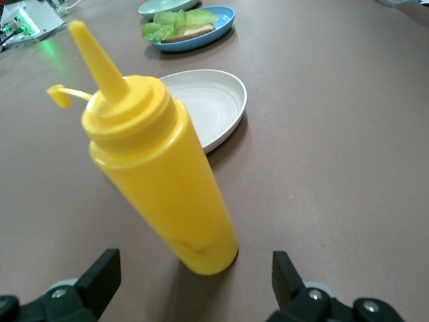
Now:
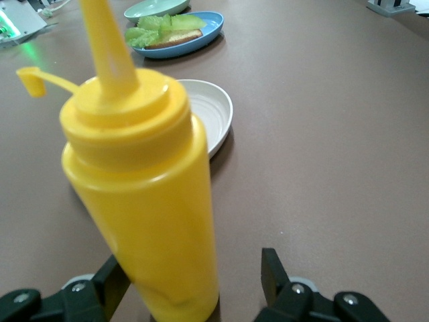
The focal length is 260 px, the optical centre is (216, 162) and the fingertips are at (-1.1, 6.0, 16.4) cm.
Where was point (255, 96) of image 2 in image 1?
[266, 83]
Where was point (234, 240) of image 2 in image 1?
[251, 203]
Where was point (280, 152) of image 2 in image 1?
[290, 131]
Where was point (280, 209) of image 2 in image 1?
[290, 178]
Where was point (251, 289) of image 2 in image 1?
[266, 240]
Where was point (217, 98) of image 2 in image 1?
[232, 86]
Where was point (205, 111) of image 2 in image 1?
[221, 97]
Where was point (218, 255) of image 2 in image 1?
[237, 215]
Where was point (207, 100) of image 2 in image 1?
[222, 88]
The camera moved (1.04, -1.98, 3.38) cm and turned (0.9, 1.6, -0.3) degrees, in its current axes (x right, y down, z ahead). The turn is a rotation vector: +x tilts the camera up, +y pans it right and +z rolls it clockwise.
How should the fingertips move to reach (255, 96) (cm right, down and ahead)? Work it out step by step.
In image 1: (266, 83)
Lens distortion: small
Corrected for the turn = (266, 83) rotated by (-0.9, -1.6, 0.3) degrees = (259, 88)
Disparity in y = 88 − 96 = -8 px, too small to triangulate
Depth by eye ≈ 34.2 cm
Right of the camera = (x − centre x) × depth ÷ focal length = (255 − 216) × 34.2 ÷ 260 = 5.1 cm
Down from the camera = (y − centre y) × depth ÷ focal length = (96 − 162) × 34.2 ÷ 260 = -8.7 cm
Offset = (right, down, depth) − fingertips = (5.1, -8.7, 34.2) − (-1.1, 6.0, 16.4) = (6.2, -14.7, 17.8) cm
Between the fingers? no
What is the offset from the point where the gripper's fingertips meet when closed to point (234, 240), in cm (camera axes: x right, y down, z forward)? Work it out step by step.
In image 1: (251, 203)
Lens distortion: small
Corrected for the turn = (251, 203) rotated by (-0.9, -1.6, 0.3) degrees = (243, 207)
Disparity in y = 207 − 240 = -33 px
Pixels from centre = 207 − 162 = 45 px
Depth = (focal length × move down − pixels from centre × move ahead) ÷ disparity = (260 × (-1.98) − 45 × 3.38) ÷ (-33) = (-514.8 − 152.1) ÷ (-33) = -666.9 ÷ (-33) = 20.2 cm
Right of the camera = (x − centre x) × depth ÷ focal length = (234 − 216) × 20.2 ÷ 260 = 1.4 cm
Down from the camera = (y − centre y) × depth ÷ focal length = (240 − 162) × 20.2 ÷ 260 = 6.1 cm
Offset = (right, down, depth) − fingertips = (1.4, 6.1, 20.2) − (-1.1, 6.0, 16.4) = (2.5, 0.1, 3.8) cm
Between the fingers? no
